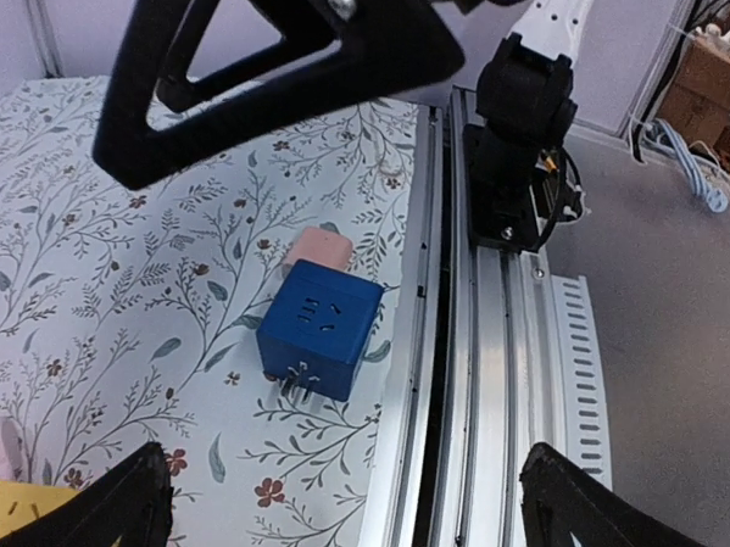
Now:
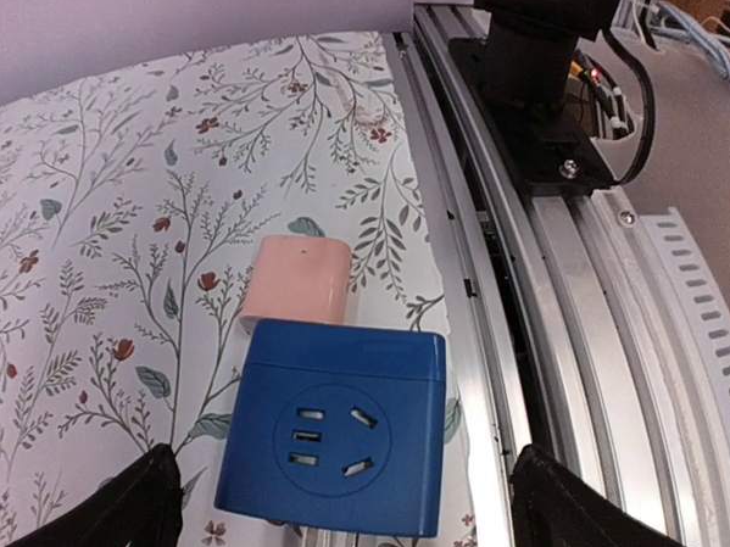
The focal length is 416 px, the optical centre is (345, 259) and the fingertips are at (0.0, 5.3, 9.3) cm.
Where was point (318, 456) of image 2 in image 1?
[310, 319]
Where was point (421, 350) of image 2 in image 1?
[370, 289]
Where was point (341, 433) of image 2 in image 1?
[324, 312]
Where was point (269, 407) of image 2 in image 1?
[294, 295]
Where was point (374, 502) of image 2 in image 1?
[330, 343]
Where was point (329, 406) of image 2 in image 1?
[321, 300]
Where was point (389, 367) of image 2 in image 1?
[353, 292]
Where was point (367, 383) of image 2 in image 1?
[341, 295]
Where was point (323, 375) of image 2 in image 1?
[322, 287]
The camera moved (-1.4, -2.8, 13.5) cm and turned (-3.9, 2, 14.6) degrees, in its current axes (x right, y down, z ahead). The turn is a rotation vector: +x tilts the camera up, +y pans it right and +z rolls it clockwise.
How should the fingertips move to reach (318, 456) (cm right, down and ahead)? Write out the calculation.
Same point in image 1: (310, 319)
Lens distortion: too large to triangulate
Depth by eye ≈ 9.9 cm
Right of the camera ≈ -0.7 cm
Down from the camera ≈ 5.1 cm
From the fingertips = (right, down, depth) − fingertips = (-0.7, 5.1, 9.9) − (0.0, 5.3, 9.3) = (-0.7, -0.2, 0.6) cm
Between the fingers? maybe
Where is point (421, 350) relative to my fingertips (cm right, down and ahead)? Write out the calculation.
Same point in image 1: (370, 289)
Lens distortion: small
With the camera's turn undone = (370, 289) rotated by (3.9, -2, -14.6) degrees = (359, 256)
Parallax in y = 256 − 350 = -94 px
Pixels from centre = 256 − 259 = -3 px
Depth = (focal length × move down − pixels from centre × move ahead) / parallax = (416 × (-2.8) − (-3) × 13.5) / (-94) = (-1164.8 − (-40.5)) / (-94) = -1124.3 / (-94) = 12.0 cm
Right of the camera = (x − centre x) × depth / focal length = (421 − 345) × 12.0 / 416 = 2.2 cm
Down from the camera = (y − centre y) × depth / focal length = (350 − 259) × 12.0 / 416 = 2.6 cm
From the fingertips = (right, down, depth) − fingertips = (2.2, 2.6, 12.0) − (0.0, 5.3, 9.3) = (2.2, -2.7, 2.7) cm
Between the fingers? no
